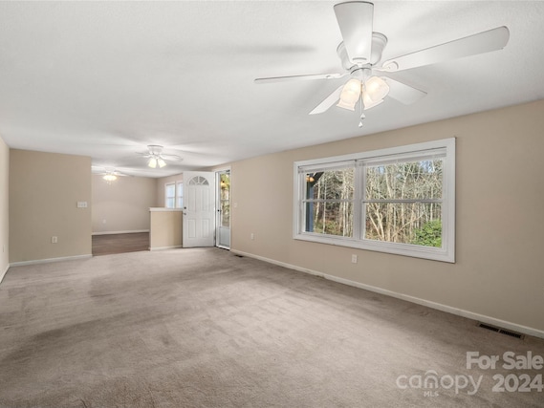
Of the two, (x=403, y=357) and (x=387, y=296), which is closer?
(x=403, y=357)

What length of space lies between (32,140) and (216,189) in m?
3.96

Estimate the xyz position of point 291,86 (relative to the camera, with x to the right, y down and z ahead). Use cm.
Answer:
(16, -101, 231)

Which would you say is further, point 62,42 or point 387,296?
point 387,296

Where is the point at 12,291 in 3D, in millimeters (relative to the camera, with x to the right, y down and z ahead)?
(-3440, 1167, 3396)

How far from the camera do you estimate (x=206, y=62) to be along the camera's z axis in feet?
6.18

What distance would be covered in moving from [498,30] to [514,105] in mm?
2088

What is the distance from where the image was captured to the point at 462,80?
2.23 m

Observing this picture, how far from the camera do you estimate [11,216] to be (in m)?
4.71

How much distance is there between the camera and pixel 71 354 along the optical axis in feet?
6.72

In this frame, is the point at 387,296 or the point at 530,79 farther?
the point at 387,296

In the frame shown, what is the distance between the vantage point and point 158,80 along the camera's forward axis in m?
2.15

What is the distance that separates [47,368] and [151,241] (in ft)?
16.1

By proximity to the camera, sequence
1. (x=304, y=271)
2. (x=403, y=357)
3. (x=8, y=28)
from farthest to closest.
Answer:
(x=304, y=271) > (x=403, y=357) > (x=8, y=28)

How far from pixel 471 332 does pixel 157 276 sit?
407 centimetres

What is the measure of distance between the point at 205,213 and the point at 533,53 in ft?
21.2

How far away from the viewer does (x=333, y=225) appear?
4.51m

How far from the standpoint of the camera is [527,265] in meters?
2.68

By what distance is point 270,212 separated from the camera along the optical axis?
5.49 m

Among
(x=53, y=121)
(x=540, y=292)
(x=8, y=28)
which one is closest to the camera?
(x=8, y=28)

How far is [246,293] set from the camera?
3545mm

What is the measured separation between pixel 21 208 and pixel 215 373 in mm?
5301

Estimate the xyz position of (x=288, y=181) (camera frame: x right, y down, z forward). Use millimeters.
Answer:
(294, -432, 5084)
